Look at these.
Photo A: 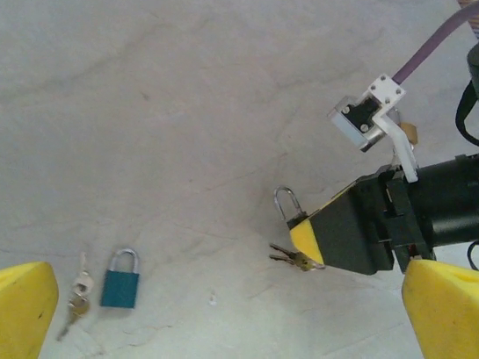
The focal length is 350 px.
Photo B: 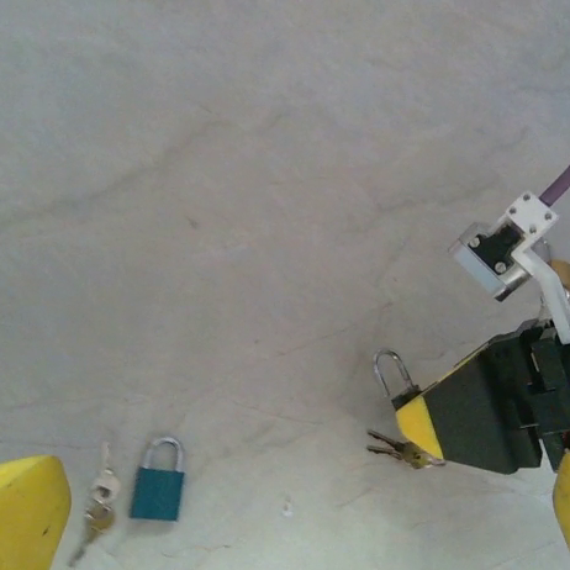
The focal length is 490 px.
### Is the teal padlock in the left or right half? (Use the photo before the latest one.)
Left

